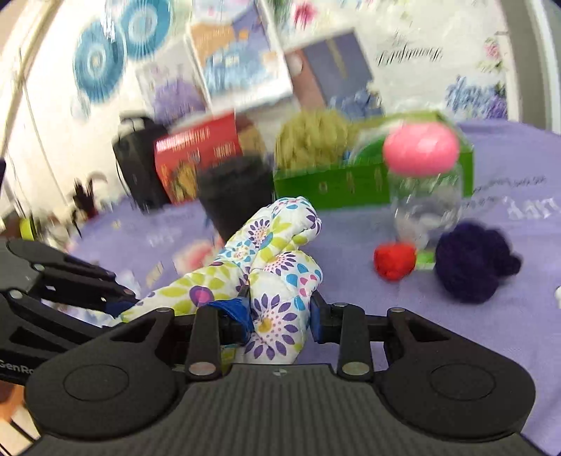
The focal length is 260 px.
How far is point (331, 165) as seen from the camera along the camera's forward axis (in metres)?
0.349

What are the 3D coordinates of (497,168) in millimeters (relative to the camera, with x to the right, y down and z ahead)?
(339, -95, 300)

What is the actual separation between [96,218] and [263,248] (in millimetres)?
836

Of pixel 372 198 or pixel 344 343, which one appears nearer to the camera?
pixel 344 343

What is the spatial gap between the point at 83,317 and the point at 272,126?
21.89 inches

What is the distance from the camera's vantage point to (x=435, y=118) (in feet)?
1.319

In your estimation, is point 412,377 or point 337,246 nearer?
point 412,377

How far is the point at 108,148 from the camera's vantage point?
742mm

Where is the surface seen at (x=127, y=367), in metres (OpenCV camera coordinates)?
(-0.037, 0.033, 0.048)

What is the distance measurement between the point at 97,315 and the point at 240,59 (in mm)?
574

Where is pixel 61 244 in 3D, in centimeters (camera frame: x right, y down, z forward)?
(-70.7, 5.0, 61.7)

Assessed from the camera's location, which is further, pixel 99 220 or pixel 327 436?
pixel 99 220

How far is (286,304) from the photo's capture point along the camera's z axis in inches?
4.67

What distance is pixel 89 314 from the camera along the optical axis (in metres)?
0.312

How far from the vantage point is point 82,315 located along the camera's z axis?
312mm

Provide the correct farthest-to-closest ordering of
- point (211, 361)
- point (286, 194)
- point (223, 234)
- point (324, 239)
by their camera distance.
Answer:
point (286, 194)
point (324, 239)
point (223, 234)
point (211, 361)

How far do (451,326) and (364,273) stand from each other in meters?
0.106

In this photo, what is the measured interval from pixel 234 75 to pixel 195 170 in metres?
0.237

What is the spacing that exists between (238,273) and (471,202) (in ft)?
0.984

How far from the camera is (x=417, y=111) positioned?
45.5 cm

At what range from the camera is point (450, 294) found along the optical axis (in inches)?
7.37

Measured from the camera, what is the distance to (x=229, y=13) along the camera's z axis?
0.437 meters

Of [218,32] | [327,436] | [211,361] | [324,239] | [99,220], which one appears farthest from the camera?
[99,220]
